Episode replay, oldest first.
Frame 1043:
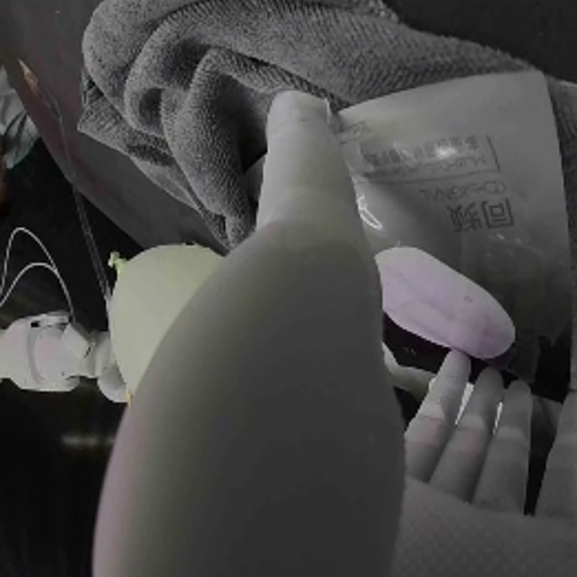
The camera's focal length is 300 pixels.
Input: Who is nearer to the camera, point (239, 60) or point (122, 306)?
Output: Point (239, 60).
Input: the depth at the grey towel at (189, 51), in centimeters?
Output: About 9.8 cm.
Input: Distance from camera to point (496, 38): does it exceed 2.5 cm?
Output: Yep.
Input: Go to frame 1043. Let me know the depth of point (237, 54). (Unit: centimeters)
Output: About 9.3 cm.
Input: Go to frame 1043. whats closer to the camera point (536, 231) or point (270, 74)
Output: Point (536, 231).
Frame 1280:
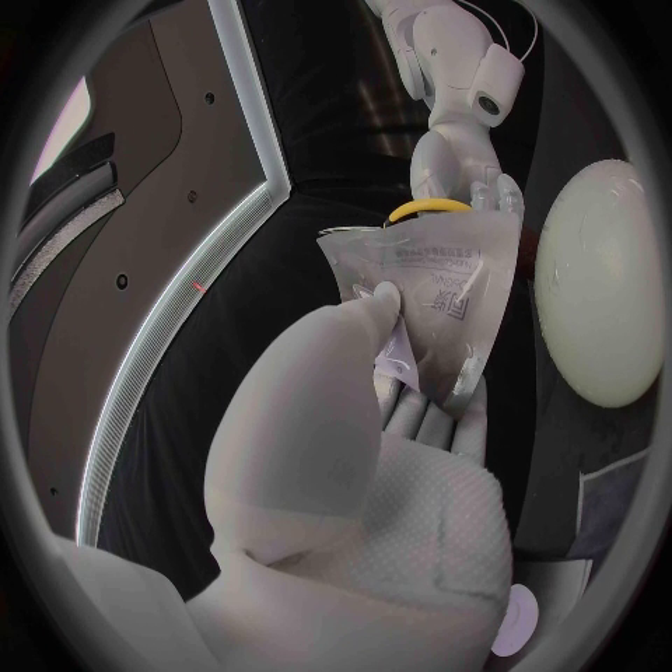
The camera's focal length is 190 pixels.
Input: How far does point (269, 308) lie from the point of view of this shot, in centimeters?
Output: About 89.7 cm.
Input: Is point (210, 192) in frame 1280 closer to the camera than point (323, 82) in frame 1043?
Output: Nope.
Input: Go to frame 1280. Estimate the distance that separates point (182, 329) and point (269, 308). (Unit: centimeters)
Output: About 69.1 cm.
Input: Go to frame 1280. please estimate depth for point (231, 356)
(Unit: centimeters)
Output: About 81.1 cm.
